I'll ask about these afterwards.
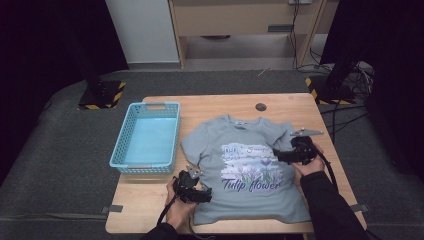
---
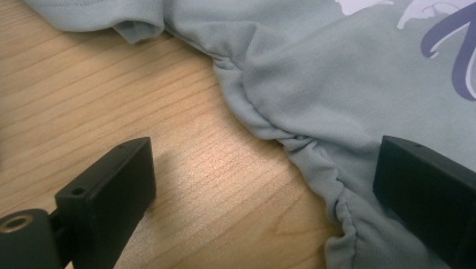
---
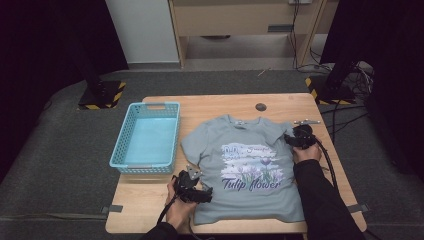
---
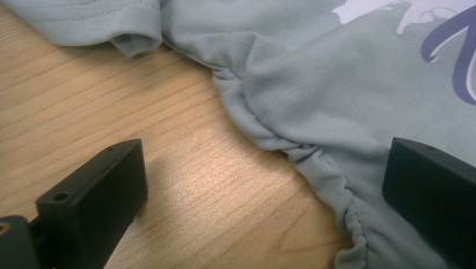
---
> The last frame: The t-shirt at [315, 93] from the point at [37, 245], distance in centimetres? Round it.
9 centimetres
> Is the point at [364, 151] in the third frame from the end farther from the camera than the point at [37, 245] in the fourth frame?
yes
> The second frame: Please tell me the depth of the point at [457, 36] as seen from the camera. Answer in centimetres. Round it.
11 centimetres
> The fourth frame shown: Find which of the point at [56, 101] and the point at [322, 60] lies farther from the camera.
the point at [56, 101]
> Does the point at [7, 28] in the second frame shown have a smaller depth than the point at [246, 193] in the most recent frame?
no
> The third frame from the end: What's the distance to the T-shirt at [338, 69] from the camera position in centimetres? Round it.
10 centimetres
